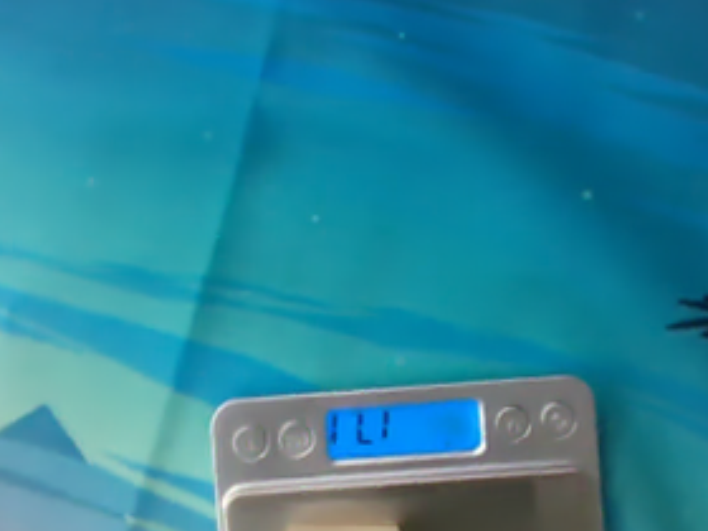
In this image, the depth of pixel 504,324 is roughly 319 mm.
The grey metallic plate located at 408,514 lies at roughly 311 mm from the camera.
Measured from the camera, pixel 54,125 is 315 mm away.
